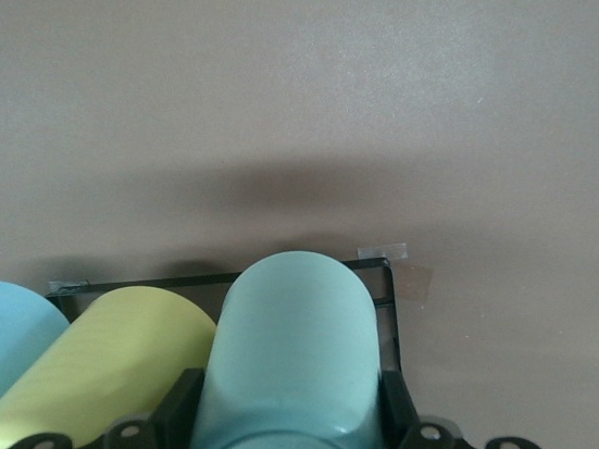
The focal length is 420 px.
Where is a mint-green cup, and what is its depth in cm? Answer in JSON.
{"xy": [288, 377], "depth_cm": 11.7}
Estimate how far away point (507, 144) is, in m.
0.242
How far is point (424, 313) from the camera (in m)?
0.271
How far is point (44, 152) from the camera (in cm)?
25.6
